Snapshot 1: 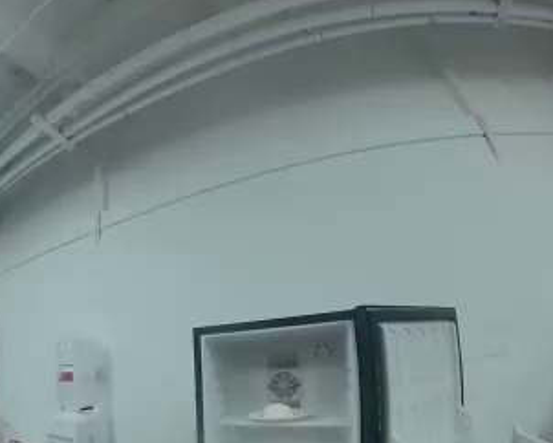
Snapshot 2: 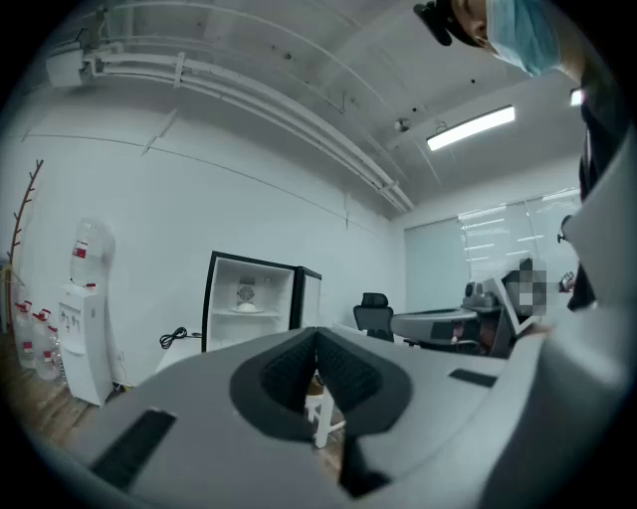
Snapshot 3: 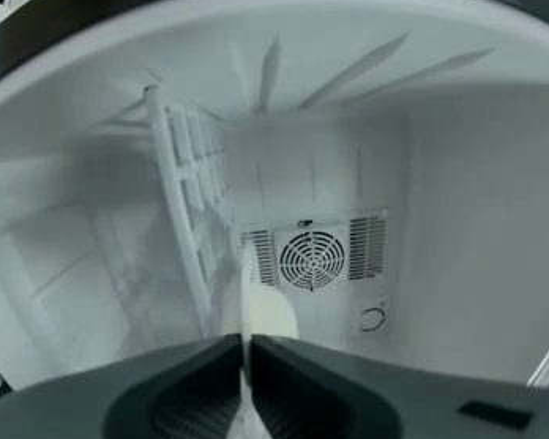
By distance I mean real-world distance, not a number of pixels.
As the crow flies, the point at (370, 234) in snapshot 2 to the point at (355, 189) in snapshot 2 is 0.79 m.
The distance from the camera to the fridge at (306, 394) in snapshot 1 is 0.75 m.
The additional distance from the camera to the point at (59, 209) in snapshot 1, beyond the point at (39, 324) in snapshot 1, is 0.42 m.
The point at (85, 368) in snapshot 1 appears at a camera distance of 1.11 m.
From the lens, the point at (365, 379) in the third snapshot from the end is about 0.56 m away.
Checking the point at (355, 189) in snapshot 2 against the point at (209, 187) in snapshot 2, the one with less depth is the point at (209, 187) in snapshot 2.
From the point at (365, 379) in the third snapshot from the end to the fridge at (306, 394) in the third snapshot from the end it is 0.27 m.
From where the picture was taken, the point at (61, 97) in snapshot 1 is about 1.52 m away.
